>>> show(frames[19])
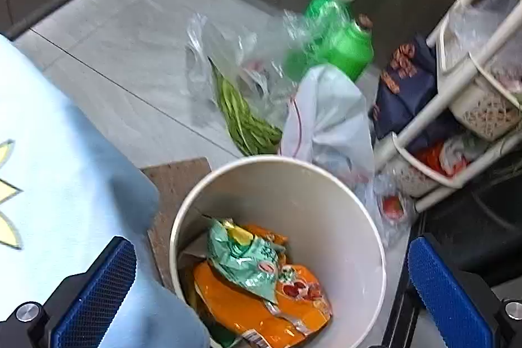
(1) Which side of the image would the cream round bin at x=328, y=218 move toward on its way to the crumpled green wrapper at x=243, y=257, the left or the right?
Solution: left
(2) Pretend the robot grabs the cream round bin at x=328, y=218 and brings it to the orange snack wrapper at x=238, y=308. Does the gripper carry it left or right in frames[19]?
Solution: left
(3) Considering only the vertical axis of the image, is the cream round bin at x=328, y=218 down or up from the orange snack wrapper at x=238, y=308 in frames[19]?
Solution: up
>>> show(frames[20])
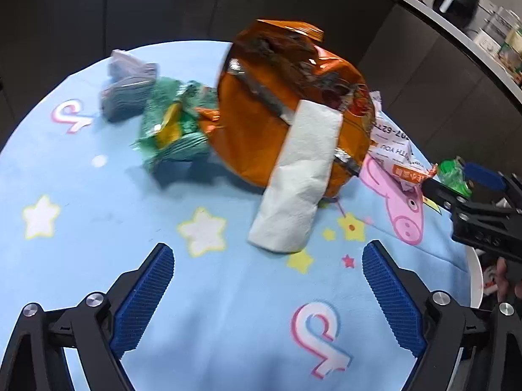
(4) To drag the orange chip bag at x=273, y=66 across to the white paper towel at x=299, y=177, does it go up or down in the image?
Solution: down
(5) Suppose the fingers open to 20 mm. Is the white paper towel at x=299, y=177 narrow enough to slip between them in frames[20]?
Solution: no
